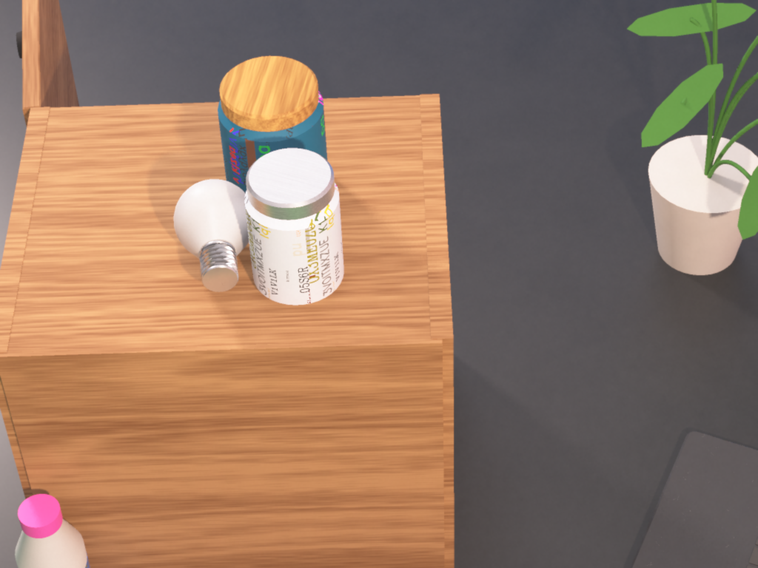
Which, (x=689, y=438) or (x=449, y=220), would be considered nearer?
(x=689, y=438)

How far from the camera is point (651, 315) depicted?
1621 mm

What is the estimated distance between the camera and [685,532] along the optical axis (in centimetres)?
143.9

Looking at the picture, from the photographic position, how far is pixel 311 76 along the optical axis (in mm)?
1268

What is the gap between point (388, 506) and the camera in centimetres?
134.4

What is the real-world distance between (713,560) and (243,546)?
36.9cm

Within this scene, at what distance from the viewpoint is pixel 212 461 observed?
4.275 ft

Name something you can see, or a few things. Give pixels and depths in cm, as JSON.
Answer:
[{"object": "jar", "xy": [294, 226], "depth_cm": 118.6}]

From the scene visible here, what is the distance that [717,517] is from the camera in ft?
4.751

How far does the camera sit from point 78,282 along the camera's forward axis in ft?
4.158

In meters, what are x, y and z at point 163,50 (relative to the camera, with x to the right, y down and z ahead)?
(-0.227, -0.246, 1.910)

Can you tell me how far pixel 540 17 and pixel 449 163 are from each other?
0.251 meters

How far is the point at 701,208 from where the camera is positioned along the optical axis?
158.2cm

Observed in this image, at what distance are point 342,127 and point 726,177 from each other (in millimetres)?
411

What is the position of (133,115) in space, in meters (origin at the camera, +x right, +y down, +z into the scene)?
(-0.189, -0.130, 1.392)

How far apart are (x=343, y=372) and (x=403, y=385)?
44 mm

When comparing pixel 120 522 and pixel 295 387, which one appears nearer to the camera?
pixel 295 387

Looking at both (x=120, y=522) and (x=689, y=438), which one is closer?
(x=120, y=522)
